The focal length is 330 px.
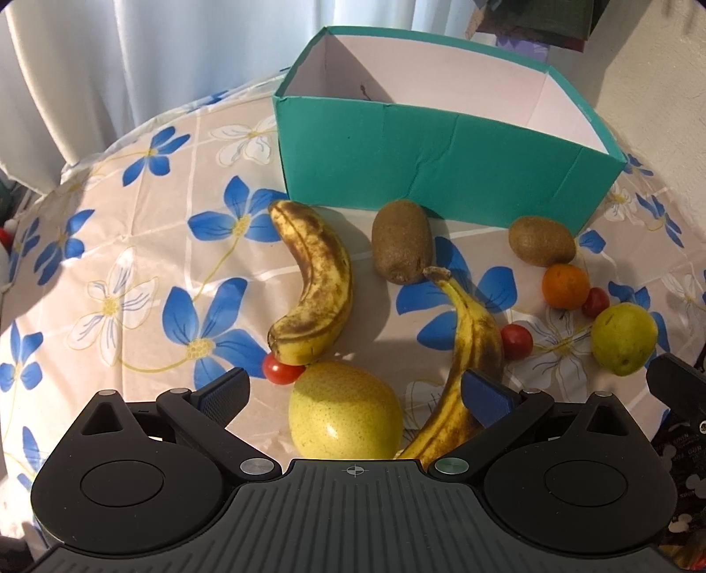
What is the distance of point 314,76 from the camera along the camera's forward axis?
0.982 feet

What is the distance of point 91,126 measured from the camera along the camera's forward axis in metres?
0.336

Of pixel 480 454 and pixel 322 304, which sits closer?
pixel 480 454

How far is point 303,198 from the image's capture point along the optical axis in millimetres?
280

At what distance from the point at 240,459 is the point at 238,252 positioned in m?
0.223

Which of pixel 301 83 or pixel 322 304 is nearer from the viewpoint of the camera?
pixel 322 304

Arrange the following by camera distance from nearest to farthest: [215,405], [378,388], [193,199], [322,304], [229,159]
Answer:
[215,405] < [378,388] < [322,304] < [193,199] < [229,159]

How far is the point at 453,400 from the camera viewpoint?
18.2 centimetres

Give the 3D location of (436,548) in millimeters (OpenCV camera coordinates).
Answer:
(13, 41, 39)

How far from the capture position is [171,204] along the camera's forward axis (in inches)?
11.46

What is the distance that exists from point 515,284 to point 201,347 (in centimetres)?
25.4

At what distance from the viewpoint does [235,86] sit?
17.51 inches

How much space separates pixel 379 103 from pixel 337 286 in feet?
0.409

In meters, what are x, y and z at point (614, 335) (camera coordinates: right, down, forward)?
(0.192, 0.032, 0.185)

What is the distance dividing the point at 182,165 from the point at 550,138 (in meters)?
0.364

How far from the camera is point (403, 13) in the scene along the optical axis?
0.432 m

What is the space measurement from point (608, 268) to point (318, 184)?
301 mm

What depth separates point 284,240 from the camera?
0.243 meters

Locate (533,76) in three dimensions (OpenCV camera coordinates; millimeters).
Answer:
(231, -274, 309)

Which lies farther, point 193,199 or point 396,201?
point 193,199

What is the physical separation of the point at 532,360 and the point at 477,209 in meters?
0.135

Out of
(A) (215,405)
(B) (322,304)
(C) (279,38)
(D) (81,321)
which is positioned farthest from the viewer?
(C) (279,38)

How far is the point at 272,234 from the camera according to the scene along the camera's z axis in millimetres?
270
